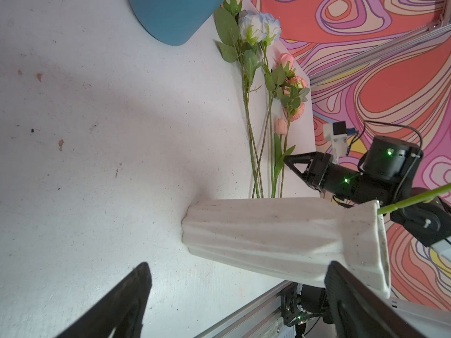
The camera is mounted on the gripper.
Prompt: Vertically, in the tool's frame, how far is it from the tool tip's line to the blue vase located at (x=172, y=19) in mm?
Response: up: 138 millimeters

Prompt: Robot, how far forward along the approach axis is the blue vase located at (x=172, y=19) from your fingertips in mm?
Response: ~249 millimeters

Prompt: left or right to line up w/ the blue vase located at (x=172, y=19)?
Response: left

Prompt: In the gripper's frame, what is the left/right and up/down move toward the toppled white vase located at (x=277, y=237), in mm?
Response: right: 37 millimeters, down: 48 millimeters

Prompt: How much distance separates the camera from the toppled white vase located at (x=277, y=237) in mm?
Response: ~177 millimeters

